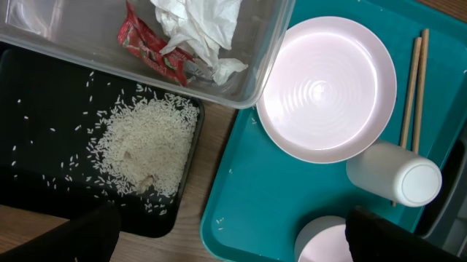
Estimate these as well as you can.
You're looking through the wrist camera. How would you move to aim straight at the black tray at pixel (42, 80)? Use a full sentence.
Lining the jaws up with the black tray requires a translation of 24.0 cm left and 0.1 cm up.
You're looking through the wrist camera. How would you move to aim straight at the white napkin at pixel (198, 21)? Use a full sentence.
Lining the jaws up with the white napkin requires a translation of 3.8 cm left and 6.7 cm up.
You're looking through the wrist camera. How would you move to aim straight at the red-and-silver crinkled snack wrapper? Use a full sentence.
Lining the jaws up with the red-and-silver crinkled snack wrapper requires a translation of 10.0 cm left and 5.0 cm up.
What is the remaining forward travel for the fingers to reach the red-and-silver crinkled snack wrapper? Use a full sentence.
Depth-wise, along the approach, the red-and-silver crinkled snack wrapper lies in front of the fingers by 19.4 cm.
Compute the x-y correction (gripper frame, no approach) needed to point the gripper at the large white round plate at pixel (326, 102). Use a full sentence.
Aligning the claw with the large white round plate at pixel (326, 102) in the gripper's own frame takes 12.5 cm right and 3.3 cm down.
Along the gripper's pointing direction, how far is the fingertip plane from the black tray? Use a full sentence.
Projected onto the approach axis, the distance from the fingertips to the black tray comes to 21.9 cm.
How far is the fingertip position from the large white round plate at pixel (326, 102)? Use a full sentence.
The distance from the fingertips to the large white round plate is 26.9 cm.
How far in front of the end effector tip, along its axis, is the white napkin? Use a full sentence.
Along the tool axis, the white napkin sits beyond the tool tip by 20.4 cm.
